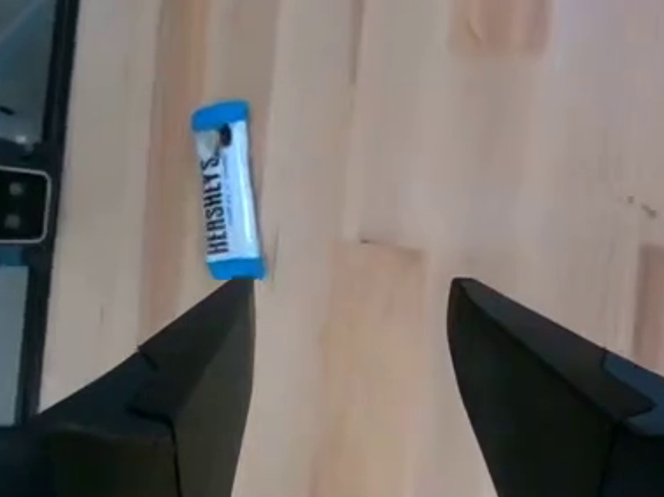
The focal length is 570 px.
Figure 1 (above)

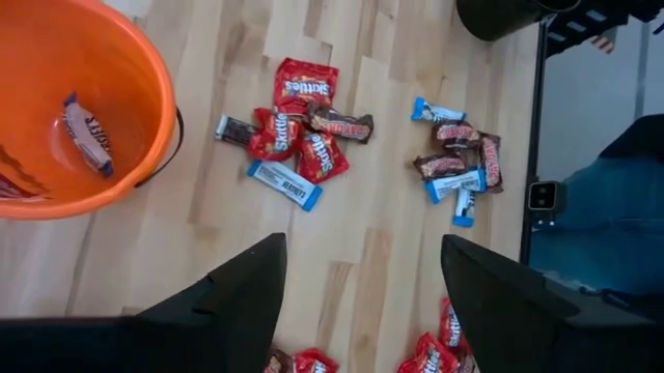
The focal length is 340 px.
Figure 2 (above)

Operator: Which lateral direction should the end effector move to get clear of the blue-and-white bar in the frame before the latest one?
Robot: Right.
